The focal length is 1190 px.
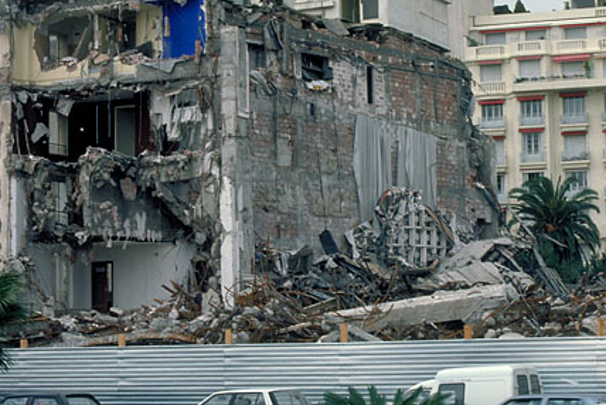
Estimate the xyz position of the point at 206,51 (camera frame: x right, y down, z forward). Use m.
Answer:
(-3.02, -4.71, 37.32)

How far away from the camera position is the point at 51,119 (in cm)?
4173

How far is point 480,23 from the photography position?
7650 cm

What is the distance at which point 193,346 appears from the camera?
2672 centimetres

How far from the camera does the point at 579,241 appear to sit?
196 feet

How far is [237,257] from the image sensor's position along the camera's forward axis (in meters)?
36.2

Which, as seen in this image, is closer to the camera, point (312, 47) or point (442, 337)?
point (442, 337)

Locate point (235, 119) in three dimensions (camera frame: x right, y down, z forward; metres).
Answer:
(-2.06, -2.55, 36.74)

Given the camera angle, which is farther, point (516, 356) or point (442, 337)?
point (442, 337)

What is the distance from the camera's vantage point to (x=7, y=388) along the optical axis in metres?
28.3

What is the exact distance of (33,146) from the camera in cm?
4104

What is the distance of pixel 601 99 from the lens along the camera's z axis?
69322 millimetres

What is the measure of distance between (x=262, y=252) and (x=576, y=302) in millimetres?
10867

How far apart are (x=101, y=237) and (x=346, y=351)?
15.8 metres

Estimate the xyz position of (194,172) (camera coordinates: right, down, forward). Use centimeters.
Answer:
(-336, -95, 3737)

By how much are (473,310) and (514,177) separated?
1634 inches

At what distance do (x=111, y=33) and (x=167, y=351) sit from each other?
16.3m

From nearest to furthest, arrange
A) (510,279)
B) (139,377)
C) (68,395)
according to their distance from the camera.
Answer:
(68,395) < (139,377) < (510,279)

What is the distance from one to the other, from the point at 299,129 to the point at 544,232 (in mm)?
22026

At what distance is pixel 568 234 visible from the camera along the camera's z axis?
5699 centimetres

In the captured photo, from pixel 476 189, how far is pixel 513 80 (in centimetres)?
2429

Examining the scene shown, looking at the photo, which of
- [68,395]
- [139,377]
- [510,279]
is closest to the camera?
[68,395]
